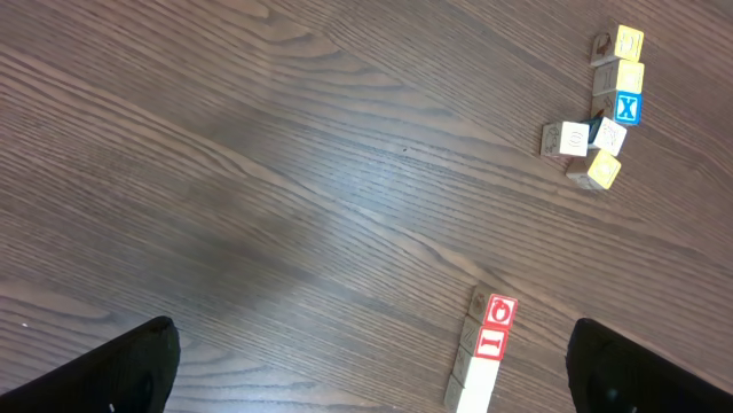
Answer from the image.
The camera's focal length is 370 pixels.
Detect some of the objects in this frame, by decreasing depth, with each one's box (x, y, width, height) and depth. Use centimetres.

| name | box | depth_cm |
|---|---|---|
| yellow letter block | [566, 149, 55, 40] | 36.0 |
| white block | [585, 117, 43, 39] | 36.0 |
| yellow letter block | [593, 60, 52, 36] | 35.9 |
| white block | [591, 25, 53, 42] | 35.8 |
| white block | [541, 122, 49, 35] | 34.9 |
| white block | [460, 315, 49, 45] | 34.3 |
| white block | [452, 346, 49, 45] | 34.2 |

